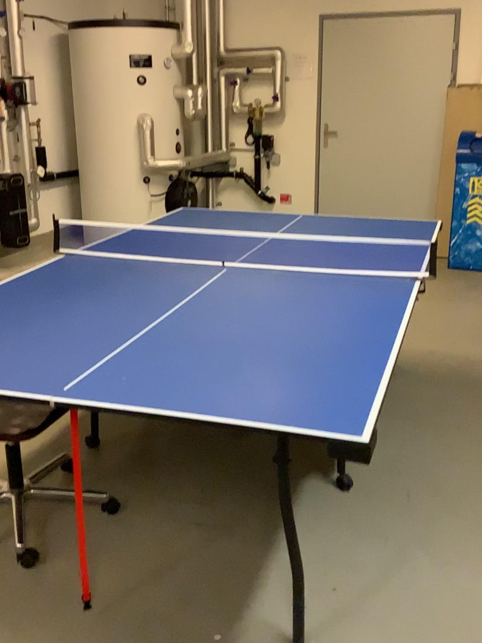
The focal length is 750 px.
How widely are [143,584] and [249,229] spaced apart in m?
1.44

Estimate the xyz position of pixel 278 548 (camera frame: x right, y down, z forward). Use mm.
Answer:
(122, 745, 2498)

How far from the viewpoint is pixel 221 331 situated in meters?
2.23

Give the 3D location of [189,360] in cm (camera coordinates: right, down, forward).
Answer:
(-14, 10, 201)

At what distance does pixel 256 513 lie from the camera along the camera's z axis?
106 inches

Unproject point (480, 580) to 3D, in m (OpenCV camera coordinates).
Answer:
(0.73, 0.79, 2.32)

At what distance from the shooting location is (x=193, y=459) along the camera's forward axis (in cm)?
308

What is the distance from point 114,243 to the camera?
10.5ft

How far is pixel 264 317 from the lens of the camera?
236 centimetres

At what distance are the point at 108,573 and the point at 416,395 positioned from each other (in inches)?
72.0

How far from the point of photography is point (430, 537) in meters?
2.53

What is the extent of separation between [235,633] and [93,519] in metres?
0.73

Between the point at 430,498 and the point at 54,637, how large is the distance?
4.57ft

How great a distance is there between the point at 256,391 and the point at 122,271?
1257 millimetres

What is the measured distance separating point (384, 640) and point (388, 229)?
6.18ft

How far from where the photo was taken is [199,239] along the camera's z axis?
310 cm

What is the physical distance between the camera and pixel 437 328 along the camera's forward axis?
15.1ft

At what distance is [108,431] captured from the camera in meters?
3.31
